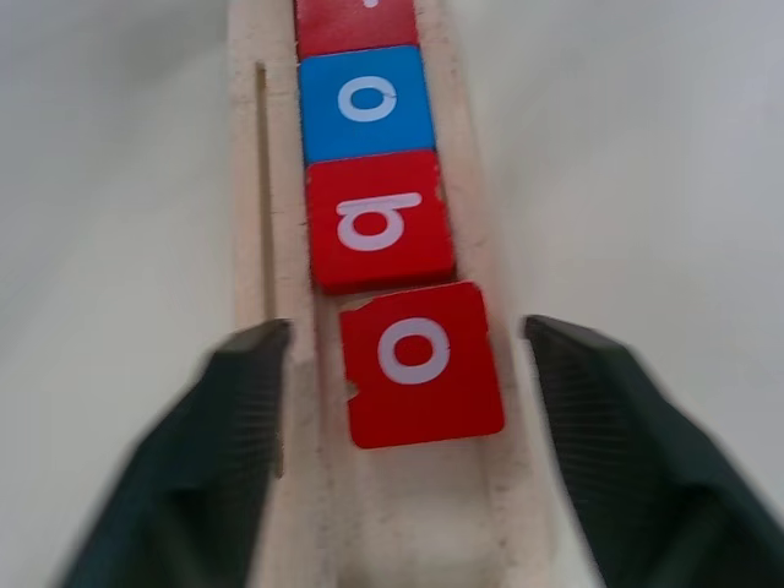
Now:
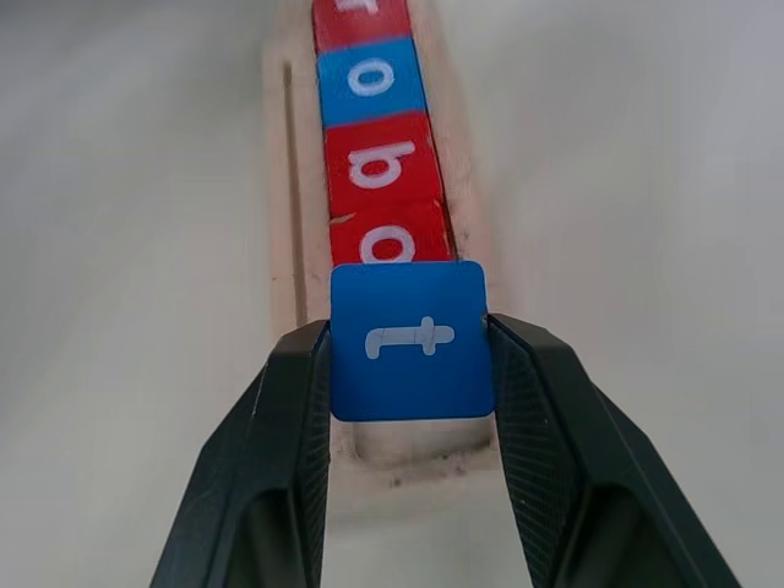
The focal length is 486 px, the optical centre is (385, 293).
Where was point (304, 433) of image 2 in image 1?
on the gripper
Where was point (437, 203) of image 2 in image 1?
moved
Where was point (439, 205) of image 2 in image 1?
moved
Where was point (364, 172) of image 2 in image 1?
moved
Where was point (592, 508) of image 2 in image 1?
on the gripper
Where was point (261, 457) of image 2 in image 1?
on the gripper
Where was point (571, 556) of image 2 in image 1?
on the gripper
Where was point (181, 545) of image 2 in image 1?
on the gripper
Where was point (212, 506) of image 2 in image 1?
on the gripper
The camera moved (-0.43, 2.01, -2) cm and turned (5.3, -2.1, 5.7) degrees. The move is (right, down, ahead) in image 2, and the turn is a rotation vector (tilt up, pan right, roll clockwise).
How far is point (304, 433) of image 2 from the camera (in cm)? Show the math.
Same point in image 1: it moves with the camera, so can't triangulate
Estimated depth ~ 6.3 cm
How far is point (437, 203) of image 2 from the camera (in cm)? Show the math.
Same point in image 1: it moved, so can't triangulate
Estimated depth ~ 13.1 cm
